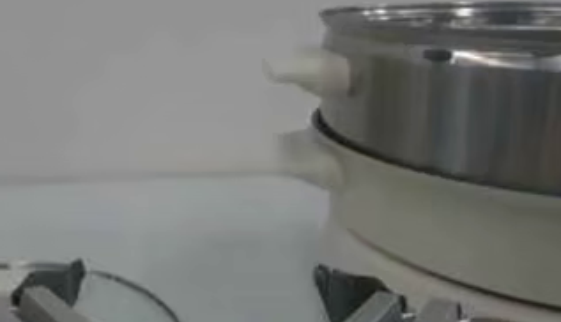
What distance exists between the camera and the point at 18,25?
63.5cm

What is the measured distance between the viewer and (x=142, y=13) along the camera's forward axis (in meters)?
0.66

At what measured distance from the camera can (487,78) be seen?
287mm

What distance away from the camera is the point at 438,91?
0.986ft

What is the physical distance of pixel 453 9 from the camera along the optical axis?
0.49 meters

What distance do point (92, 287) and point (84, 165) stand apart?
257 mm

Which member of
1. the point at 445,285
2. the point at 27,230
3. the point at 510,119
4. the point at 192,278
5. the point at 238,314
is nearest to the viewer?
the point at 510,119

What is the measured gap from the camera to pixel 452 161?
30.4 centimetres

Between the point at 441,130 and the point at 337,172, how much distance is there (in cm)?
7.9

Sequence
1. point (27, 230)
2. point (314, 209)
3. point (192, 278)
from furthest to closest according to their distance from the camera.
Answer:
point (314, 209) > point (27, 230) > point (192, 278)

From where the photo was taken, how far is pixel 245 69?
705 millimetres

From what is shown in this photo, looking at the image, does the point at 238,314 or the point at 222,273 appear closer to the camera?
the point at 238,314

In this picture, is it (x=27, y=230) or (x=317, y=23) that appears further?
(x=317, y=23)

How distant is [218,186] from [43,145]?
223 millimetres

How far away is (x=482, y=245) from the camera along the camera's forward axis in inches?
12.07

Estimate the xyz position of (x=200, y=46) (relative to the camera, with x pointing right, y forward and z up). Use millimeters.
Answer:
(-96, 685, 136)

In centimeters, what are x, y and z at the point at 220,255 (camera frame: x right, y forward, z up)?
(-5.7, 54.1, -8.7)

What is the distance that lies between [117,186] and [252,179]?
0.16 m

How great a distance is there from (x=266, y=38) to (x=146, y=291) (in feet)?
1.15

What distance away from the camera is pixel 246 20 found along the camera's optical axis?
0.69 m

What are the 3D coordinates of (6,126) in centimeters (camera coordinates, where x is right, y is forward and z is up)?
(-33.5, 66.7, 4.1)

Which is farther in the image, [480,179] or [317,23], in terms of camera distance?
[317,23]

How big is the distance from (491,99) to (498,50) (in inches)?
0.90
